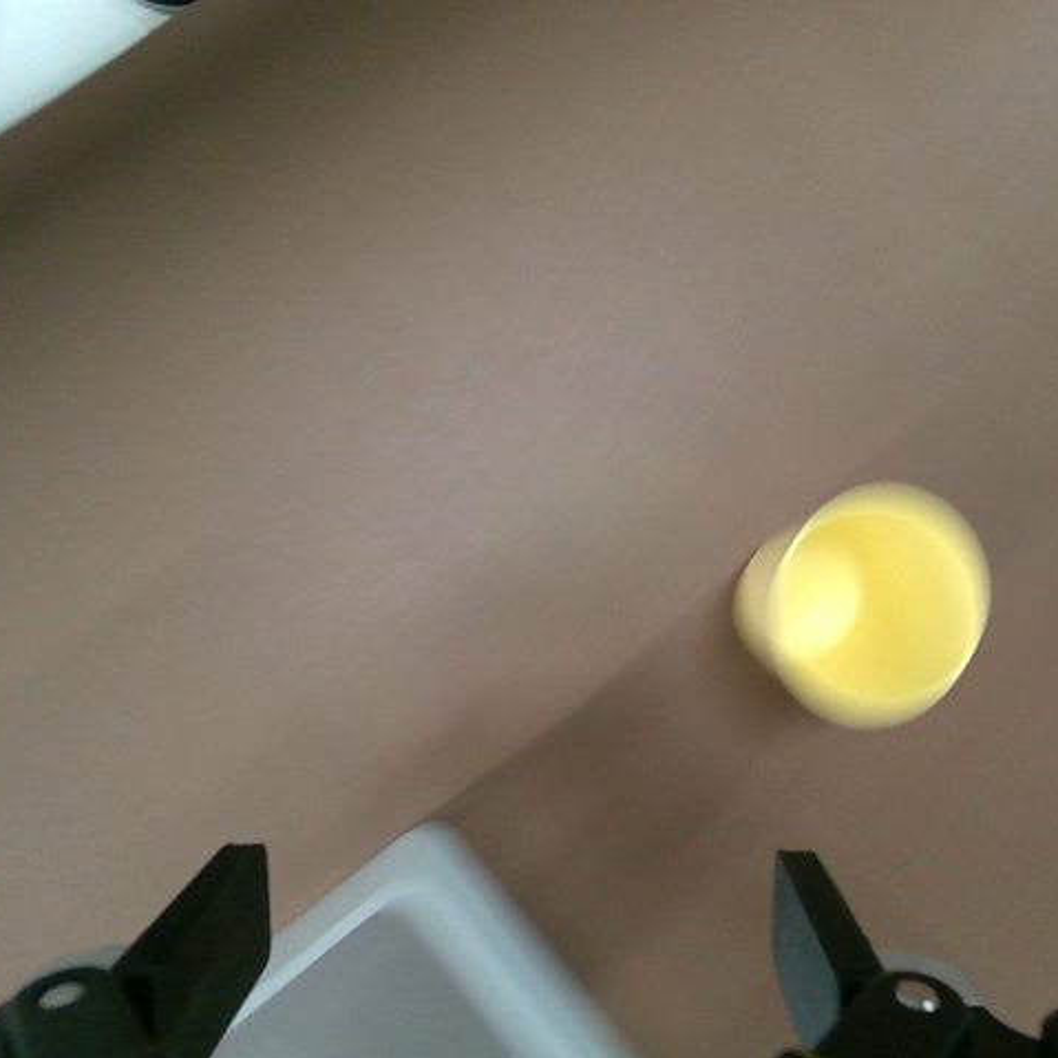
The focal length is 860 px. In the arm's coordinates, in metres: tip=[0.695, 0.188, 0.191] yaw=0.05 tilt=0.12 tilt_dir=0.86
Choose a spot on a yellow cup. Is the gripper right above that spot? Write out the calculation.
Yellow cup: pixel (864, 606)
Where the gripper would land: (518, 681)
Gap right in the picture: about 0.152 m
Gap up in the picture: about 0.030 m
Picture right, in the arm's axes = (cos(yaw), sin(yaw)) = (cos(0.05), sin(0.05)) = (0.999, 0.050)
Picture up, in the arm's axes = (-sin(yaw), cos(yaw)) = (-0.050, 0.999)
Move = gap right * picture right + gap up * picture up = 0.152 * (0.999, 0.050) + 0.030 * (-0.050, 0.999) = (0.150, 0.038) m
New position = tip + move = (0.695, 0.188) + (0.150, 0.038) = (0.845, 0.226) m
Distance to move = sqrt(0.150^2 + 0.038^2) = 0.155 m
Lined up (within 0.02 m)? 0.155 >= 0.02, so no
